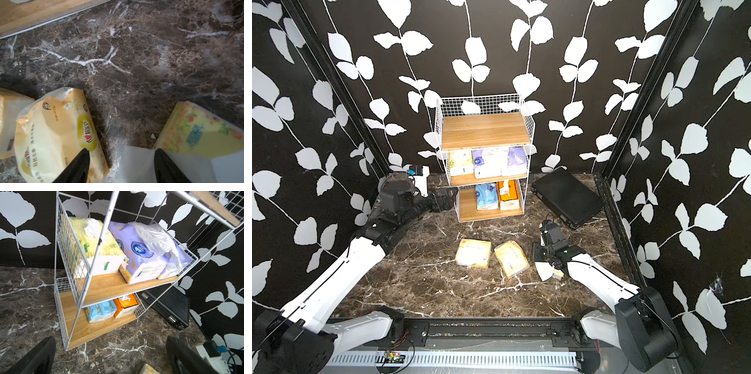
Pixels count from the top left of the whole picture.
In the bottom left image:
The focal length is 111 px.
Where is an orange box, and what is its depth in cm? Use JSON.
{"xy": [126, 304], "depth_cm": 41.6}
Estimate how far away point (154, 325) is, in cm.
50.9
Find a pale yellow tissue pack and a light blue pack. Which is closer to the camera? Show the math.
Pale yellow tissue pack: pixel (91, 240), depth: about 18.4 cm
Light blue pack: pixel (100, 311), depth: about 38.0 cm
Compare the depths: 18.4 < 38.0
Closer to the camera: pale yellow tissue pack
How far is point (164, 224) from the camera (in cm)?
53.5
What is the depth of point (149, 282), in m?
0.26
